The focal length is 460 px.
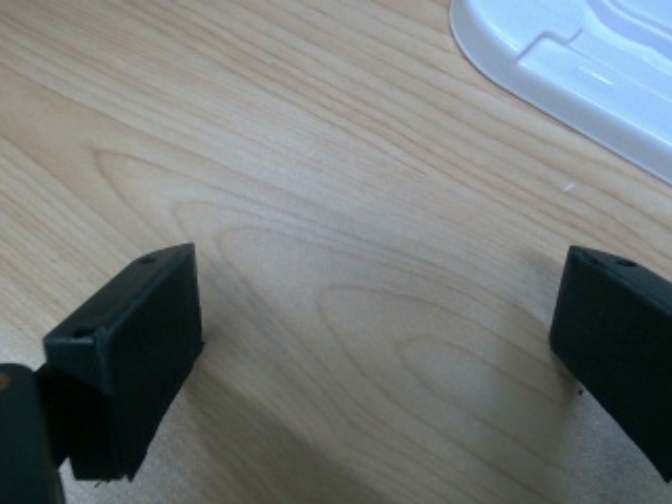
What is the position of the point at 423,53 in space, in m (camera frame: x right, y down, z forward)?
(0.028, -0.063, 0.146)

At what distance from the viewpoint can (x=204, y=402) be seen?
9.5 cm

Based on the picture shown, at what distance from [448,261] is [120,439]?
3.09 inches

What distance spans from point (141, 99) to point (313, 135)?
0.054 meters

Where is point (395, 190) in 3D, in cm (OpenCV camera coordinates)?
(1.6, -1.6, 12.1)

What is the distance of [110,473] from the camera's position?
62 millimetres

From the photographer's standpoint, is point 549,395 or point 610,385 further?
point 549,395

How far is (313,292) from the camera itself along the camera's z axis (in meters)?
0.107

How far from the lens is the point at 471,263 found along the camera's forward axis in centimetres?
11.1

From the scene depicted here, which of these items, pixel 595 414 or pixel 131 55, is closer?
pixel 595 414

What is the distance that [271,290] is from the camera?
0.107 meters

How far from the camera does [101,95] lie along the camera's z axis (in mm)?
137

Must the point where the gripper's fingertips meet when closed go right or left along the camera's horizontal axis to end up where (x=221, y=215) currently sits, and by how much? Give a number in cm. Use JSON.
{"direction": "left", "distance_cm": 3.7}

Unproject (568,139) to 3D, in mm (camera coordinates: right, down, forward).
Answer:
(66, -32, 129)

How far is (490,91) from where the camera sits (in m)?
0.138

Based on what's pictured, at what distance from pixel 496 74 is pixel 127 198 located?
11.2 cm

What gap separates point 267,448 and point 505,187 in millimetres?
86

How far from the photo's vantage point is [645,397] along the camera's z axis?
0.069 meters

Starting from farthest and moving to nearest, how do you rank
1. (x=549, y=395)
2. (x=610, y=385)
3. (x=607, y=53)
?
(x=607, y=53) > (x=549, y=395) > (x=610, y=385)

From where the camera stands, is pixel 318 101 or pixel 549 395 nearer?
pixel 549 395

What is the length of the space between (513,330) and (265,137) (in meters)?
0.082

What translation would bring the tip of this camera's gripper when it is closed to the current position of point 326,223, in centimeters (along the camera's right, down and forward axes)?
(-1.0, -1.4, 0.3)

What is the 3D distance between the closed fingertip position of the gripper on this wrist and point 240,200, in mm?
39

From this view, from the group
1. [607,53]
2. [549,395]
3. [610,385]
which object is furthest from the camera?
[607,53]

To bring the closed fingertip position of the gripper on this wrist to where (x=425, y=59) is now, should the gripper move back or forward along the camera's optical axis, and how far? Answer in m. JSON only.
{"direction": "forward", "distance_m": 0.032}

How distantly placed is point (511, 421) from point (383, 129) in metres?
0.082

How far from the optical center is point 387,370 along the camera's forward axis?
99 millimetres
